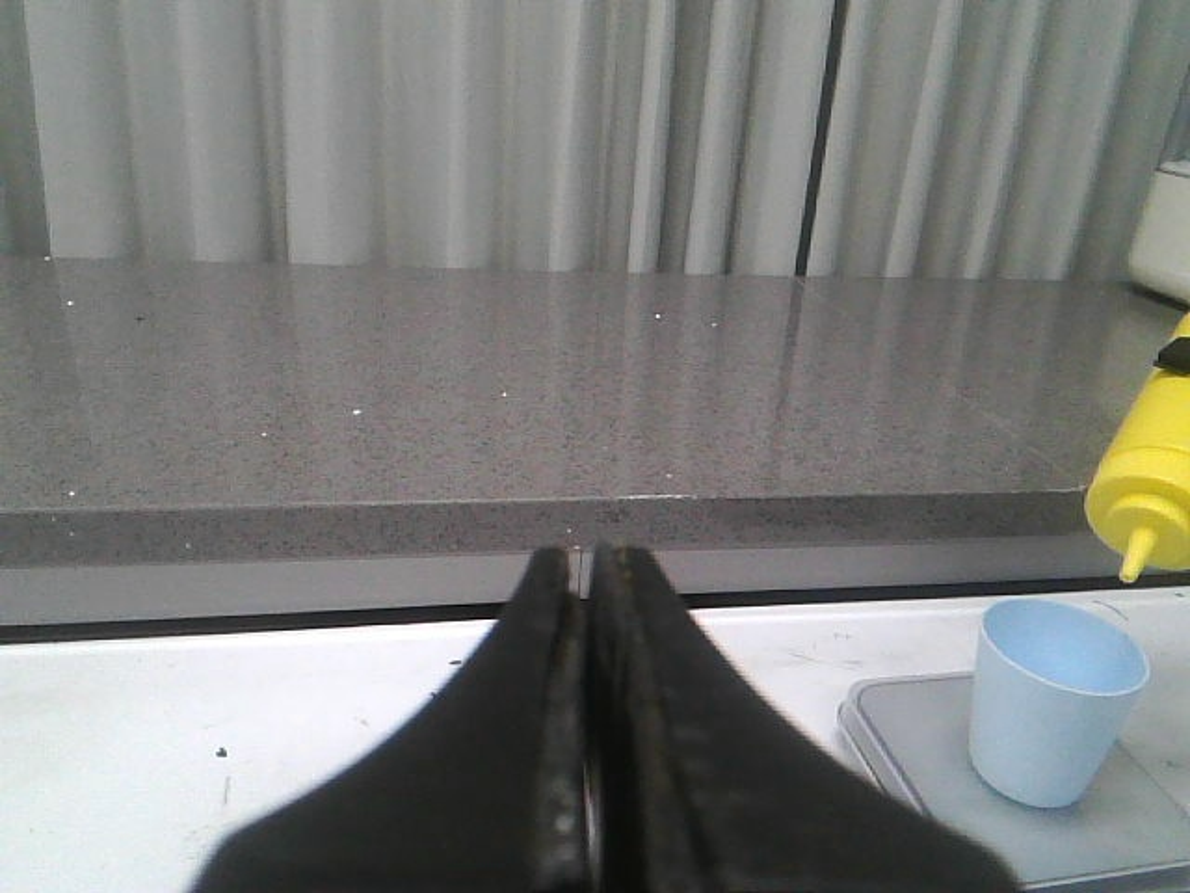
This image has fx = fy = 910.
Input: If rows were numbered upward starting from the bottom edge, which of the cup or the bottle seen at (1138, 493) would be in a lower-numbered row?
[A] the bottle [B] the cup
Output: [B]
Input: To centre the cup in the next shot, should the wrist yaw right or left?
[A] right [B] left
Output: [A]
